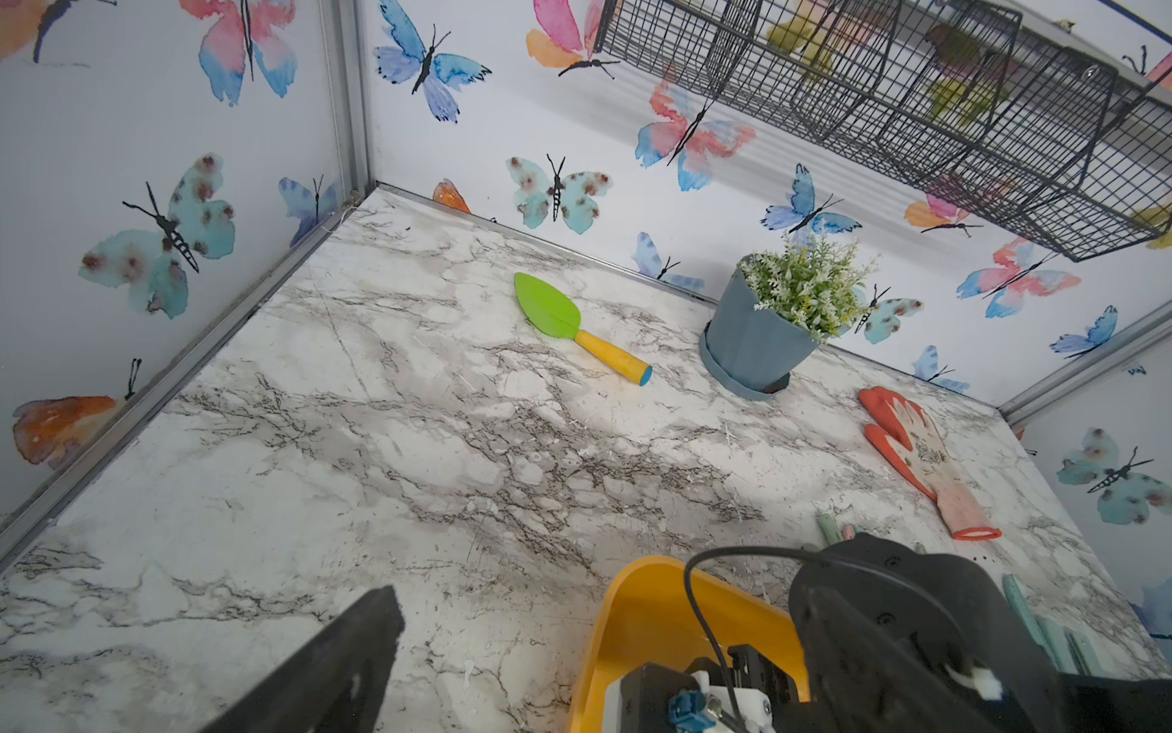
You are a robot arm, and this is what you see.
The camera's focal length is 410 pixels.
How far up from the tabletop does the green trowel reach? roughly 3cm
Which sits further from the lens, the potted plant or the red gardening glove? the red gardening glove
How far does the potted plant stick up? roughly 17cm
